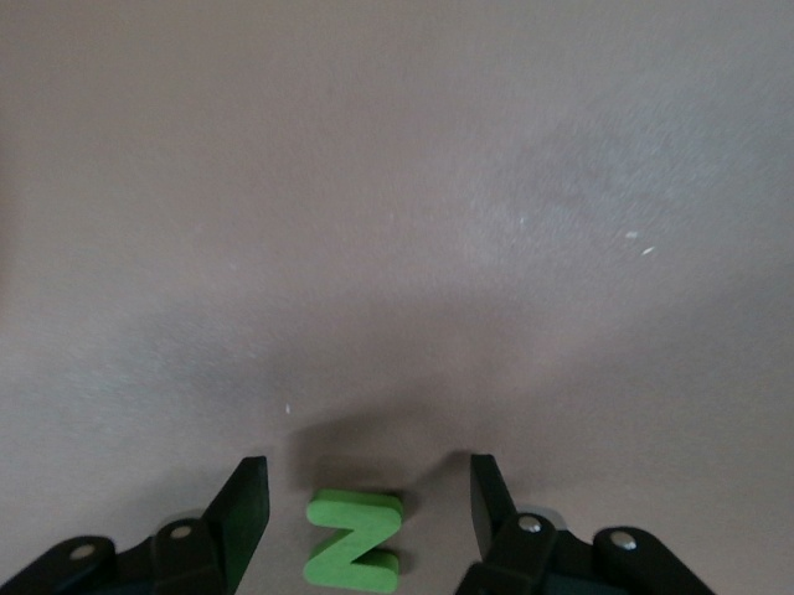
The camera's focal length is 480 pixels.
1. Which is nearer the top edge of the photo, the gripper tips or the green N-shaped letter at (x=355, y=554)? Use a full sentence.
The gripper tips are nearer the top of the photo than the green N-shaped letter at (x=355, y=554).
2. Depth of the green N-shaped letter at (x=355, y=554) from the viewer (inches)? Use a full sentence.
The image puts the green N-shaped letter at (x=355, y=554) at a depth of 6.3 inches.
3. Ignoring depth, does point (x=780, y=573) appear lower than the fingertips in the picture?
Yes.
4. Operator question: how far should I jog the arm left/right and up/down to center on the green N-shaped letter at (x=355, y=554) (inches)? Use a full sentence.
To aim the arm at the green N-shaped letter at (x=355, y=554), jog it 0.2 inches to the left and 1.0 inches down.
